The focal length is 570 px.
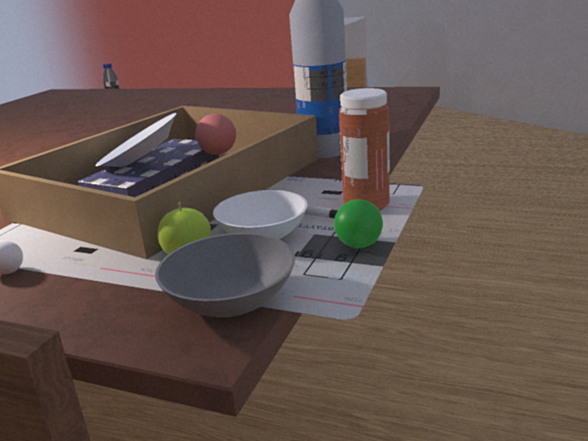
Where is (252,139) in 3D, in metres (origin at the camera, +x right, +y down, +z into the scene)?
(-0.075, -0.146, 1.030)

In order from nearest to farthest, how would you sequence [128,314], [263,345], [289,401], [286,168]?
[263,345] < [128,314] < [286,168] < [289,401]

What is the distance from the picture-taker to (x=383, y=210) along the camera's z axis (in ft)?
2.48

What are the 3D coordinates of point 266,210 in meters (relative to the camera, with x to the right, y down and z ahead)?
(-0.036, -0.013, 0.750)

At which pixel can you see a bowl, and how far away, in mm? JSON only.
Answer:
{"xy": [261, 212], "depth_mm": 749}

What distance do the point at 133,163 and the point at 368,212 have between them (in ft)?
1.46

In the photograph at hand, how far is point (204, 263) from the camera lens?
24.20 inches

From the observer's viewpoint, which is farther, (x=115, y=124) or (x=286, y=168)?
(x=115, y=124)

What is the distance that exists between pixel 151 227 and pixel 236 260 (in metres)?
0.12

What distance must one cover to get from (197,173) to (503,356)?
141.3cm

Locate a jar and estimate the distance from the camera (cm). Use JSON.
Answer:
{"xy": [365, 146], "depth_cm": 70.9}

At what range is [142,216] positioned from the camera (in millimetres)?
661

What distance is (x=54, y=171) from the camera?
2.898 ft

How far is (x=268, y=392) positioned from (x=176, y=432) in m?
0.29

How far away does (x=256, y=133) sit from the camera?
102.0cm

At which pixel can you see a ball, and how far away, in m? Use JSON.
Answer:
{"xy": [358, 223], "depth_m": 0.630}

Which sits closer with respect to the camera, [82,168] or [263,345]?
[263,345]

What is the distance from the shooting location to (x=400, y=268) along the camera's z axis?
2362mm

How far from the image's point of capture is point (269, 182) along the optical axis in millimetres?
866

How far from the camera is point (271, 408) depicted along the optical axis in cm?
166.6
